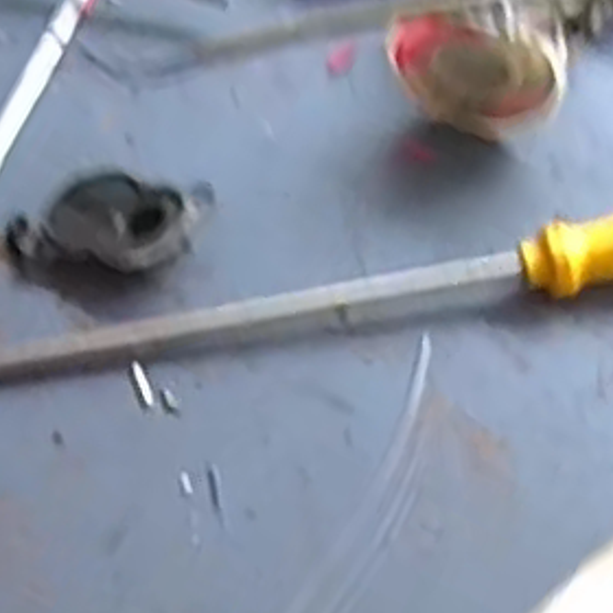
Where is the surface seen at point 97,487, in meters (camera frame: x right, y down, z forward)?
(-0.056, 0.049, 0.349)

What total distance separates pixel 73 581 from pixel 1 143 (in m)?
0.14

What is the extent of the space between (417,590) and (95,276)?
0.428 ft

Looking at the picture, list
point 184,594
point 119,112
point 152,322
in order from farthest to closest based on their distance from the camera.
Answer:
point 119,112, point 152,322, point 184,594

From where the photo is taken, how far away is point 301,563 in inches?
13.28

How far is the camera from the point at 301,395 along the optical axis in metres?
0.36

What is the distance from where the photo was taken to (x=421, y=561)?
13.36 inches

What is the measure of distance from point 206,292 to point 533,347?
9.5 cm

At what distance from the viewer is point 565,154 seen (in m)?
0.40

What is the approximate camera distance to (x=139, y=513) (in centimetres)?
34.5

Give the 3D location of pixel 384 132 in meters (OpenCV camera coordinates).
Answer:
(0.025, -0.055, 0.407)

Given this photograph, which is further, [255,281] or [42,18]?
[42,18]

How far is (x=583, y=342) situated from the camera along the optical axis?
364mm

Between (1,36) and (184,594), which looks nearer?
(184,594)

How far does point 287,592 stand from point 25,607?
2.65 inches

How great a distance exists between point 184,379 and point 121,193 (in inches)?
2.41

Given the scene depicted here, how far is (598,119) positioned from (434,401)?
0.371ft

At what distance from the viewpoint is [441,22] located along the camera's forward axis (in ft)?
1.21

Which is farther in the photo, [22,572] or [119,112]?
[119,112]

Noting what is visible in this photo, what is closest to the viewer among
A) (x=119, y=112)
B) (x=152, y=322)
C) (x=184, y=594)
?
(x=184, y=594)

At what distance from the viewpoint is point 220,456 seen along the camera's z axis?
353mm

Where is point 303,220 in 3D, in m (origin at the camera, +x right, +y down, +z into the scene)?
(-0.001, -0.026, 0.390)

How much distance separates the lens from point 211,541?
1.120ft
